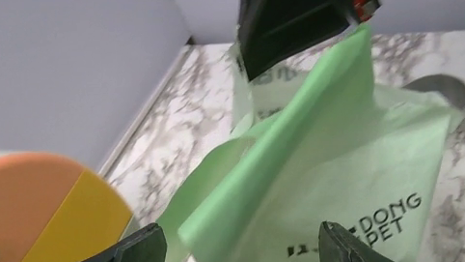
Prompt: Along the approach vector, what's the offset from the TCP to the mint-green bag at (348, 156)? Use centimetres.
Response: 3.8

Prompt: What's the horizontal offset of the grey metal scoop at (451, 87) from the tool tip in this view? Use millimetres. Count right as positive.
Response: 246

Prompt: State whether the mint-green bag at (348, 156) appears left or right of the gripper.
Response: right

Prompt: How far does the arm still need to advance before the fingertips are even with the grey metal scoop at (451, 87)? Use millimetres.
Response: 303

